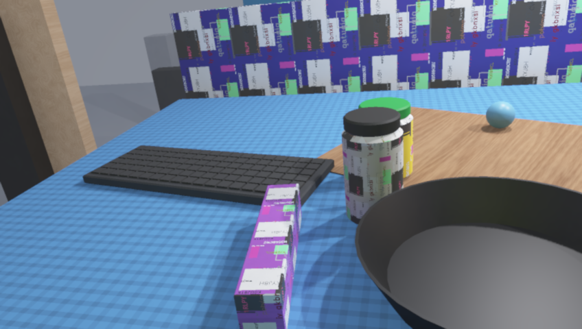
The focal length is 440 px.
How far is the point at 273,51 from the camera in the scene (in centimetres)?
108.7

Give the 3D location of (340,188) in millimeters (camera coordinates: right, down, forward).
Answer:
(64, 31, 576)

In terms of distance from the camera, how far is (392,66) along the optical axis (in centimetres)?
103.6

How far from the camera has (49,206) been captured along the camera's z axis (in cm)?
61.5

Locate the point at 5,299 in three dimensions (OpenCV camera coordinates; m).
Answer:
(-0.278, 0.132, 0.428)

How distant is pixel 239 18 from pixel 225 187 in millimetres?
634

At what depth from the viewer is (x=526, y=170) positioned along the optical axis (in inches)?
22.20

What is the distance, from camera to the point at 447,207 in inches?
18.33

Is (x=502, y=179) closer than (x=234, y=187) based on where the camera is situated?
Yes

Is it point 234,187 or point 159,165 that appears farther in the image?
point 159,165

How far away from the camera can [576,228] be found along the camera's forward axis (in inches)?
16.16

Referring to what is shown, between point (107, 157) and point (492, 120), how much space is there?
2.129ft

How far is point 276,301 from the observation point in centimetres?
33.4

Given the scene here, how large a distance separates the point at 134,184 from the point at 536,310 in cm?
51.0

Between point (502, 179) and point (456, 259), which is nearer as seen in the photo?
point (456, 259)

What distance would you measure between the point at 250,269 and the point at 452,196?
236mm

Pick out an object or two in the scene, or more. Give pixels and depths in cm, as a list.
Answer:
- jar [370,157]: 43.9 cm
- ball [500,114]: 68.4 cm
- box [270,261]: 37.0 cm
- keyboard [210,173]: 61.5 cm

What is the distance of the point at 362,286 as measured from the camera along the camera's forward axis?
39.3 centimetres
